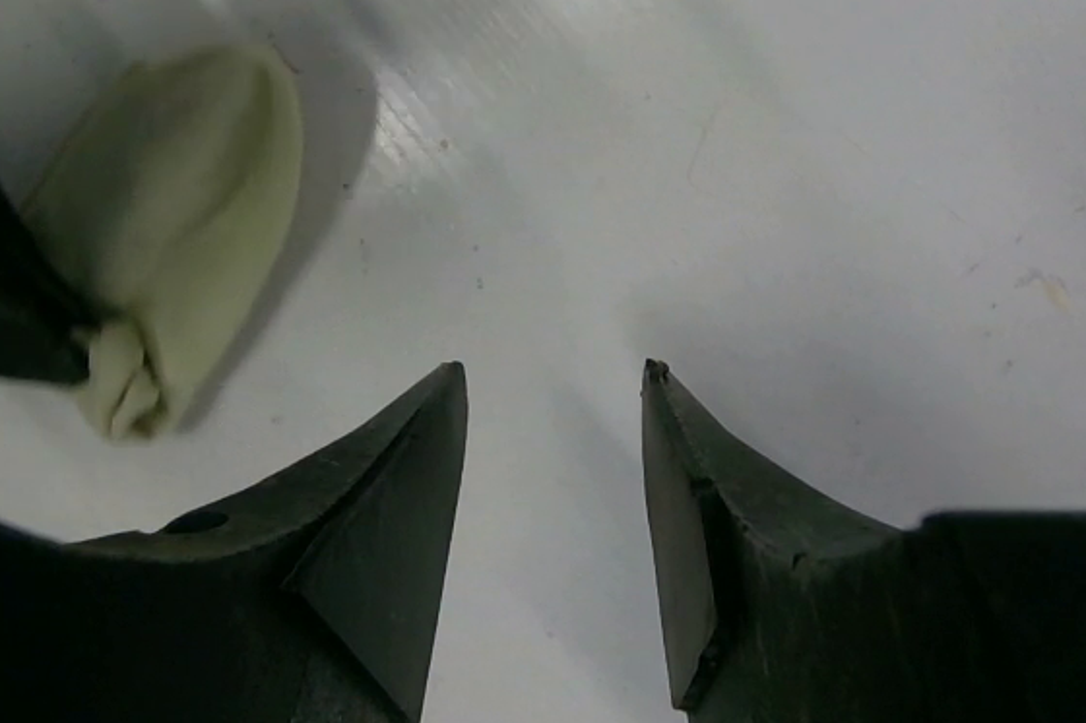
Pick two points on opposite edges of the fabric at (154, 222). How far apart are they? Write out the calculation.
Actual size ~ 7.1 cm
Edges: (55, 160), (260, 289)
Size in the image = sqrt((260 - 55)**2 + (289 - 160)**2) = 242 px
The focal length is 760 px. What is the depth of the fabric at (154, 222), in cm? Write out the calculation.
Distance = focal length * actual size / size in the image = 760 * 7.1 / 242 = 22.3 cm
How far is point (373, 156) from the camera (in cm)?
21.3
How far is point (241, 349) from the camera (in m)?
0.232
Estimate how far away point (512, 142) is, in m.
0.207
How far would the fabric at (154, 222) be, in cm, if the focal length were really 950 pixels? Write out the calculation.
Distance = focal length * actual size / size in the image = 950 * 7.1 / 242 = 27.9 cm
